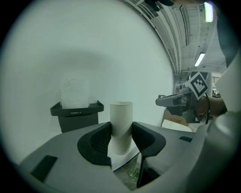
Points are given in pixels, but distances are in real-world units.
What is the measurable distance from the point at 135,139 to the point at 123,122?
0.124ft

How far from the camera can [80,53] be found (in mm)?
188

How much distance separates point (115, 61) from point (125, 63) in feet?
0.292

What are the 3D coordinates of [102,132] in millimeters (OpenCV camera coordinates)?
(-26, 52, 71)

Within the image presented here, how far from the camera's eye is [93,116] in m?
0.180

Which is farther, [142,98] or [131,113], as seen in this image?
[142,98]

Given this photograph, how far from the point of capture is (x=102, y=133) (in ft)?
0.232

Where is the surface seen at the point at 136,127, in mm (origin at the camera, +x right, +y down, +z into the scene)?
(25, 48, 80)

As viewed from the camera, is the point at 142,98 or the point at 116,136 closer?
the point at 116,136

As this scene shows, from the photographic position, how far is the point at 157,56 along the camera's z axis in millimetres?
778

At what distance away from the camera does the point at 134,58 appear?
0.412 metres

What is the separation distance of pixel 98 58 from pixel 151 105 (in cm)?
78.6

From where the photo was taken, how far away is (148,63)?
0.582m

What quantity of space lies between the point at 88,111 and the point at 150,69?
29.01 inches

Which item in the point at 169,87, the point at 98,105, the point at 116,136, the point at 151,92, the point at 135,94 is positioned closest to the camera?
the point at 116,136

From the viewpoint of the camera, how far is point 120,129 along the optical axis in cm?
8.6

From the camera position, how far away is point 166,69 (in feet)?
4.213
